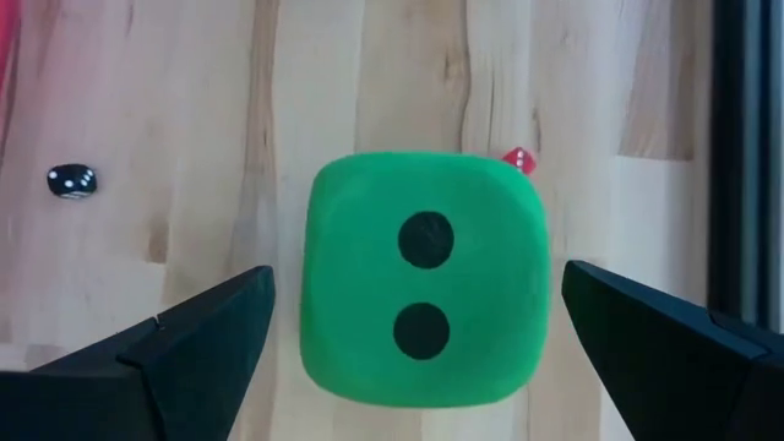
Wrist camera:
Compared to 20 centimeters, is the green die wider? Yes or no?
no
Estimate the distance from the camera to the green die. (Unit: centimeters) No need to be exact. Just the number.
12
